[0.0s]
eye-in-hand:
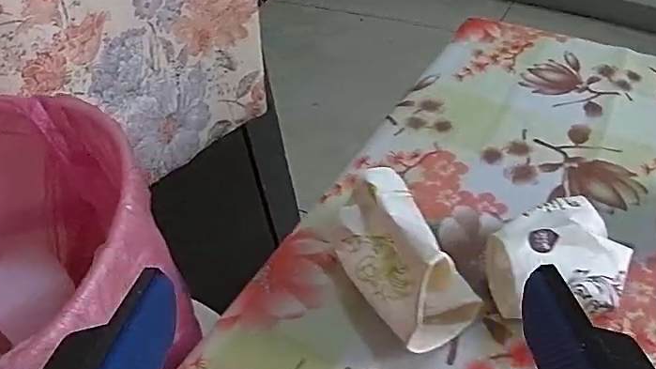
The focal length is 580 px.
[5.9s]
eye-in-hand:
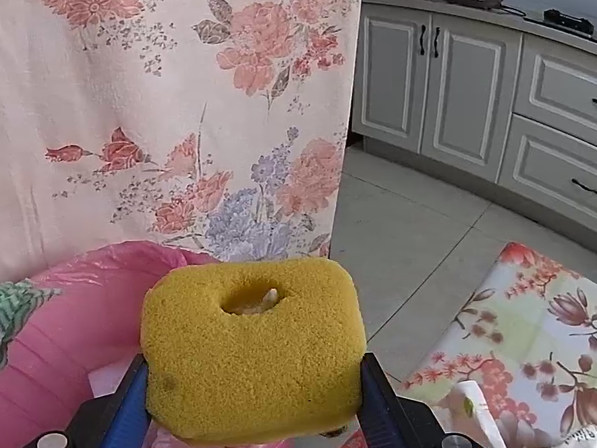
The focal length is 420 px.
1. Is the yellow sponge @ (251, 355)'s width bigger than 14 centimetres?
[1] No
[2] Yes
[1]
